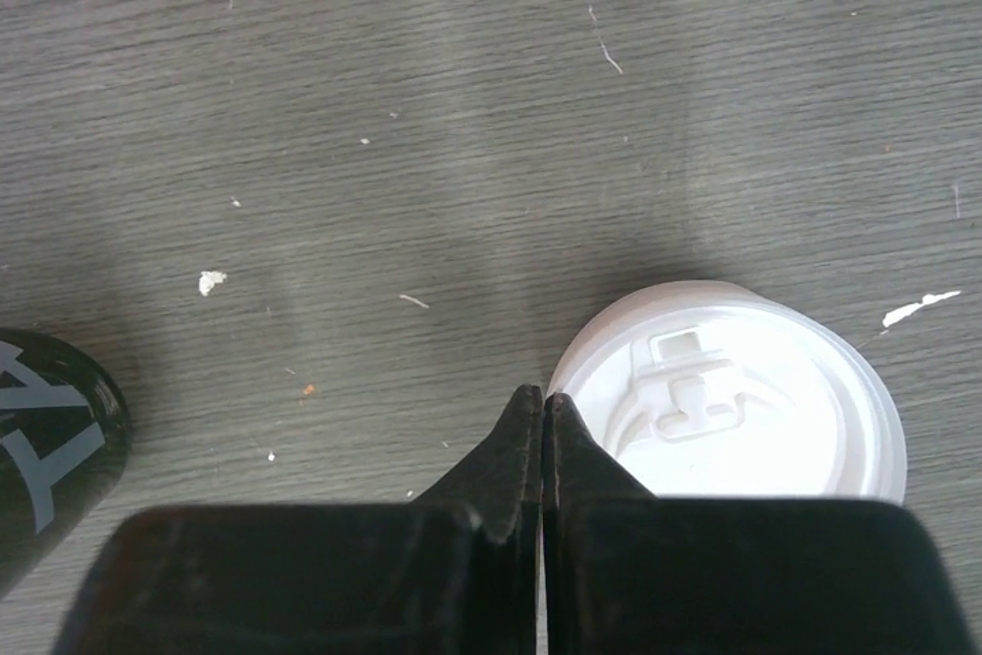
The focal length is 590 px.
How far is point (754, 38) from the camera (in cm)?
17.2
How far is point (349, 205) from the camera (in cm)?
18.2
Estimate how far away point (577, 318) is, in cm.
19.4
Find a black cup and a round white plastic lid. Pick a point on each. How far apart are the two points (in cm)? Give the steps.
Black cup: pixel (55, 403), depth ≈ 16.1 cm
Round white plastic lid: pixel (734, 403), depth ≈ 16.2 cm
Offset in the image plane ≈ 18.7 cm
Depth offset = 16.2 - 16.1 = 0.1 cm
Distance = √(offset in the image plane² + depth offset²) = √(18.7² + 0.1²) = 18.7 cm
